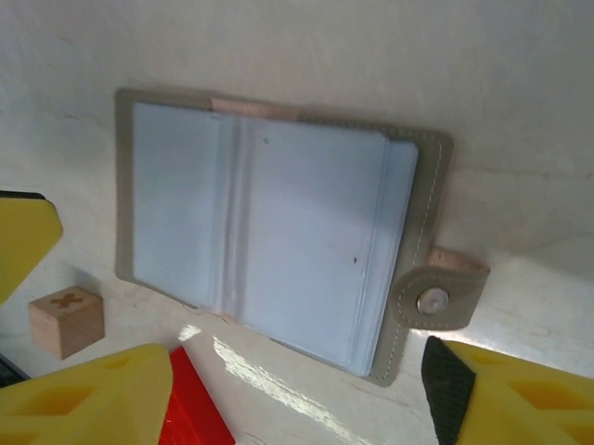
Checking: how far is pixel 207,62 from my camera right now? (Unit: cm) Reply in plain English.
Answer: Pixel 207,62 appears at a camera distance of 16.1 centimeters.
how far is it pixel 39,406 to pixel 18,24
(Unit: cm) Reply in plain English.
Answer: A straight line from pixel 39,406 to pixel 18,24 would be 24.5 centimeters long.
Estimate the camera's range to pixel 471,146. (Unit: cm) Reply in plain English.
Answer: The depth of pixel 471,146 is 12.0 centimeters.
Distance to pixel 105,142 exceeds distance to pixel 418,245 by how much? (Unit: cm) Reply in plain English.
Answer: The range offset of pixel 105,142 beyond pixel 418,245 is 7.5 centimeters.
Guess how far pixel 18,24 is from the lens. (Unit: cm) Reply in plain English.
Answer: Along the camera's viewing axis, pixel 18,24 is 21.7 centimeters out.
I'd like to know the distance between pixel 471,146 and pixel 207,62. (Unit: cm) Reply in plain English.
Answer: The segment joining pixel 471,146 and pixel 207,62 has a length of 11.5 centimeters.
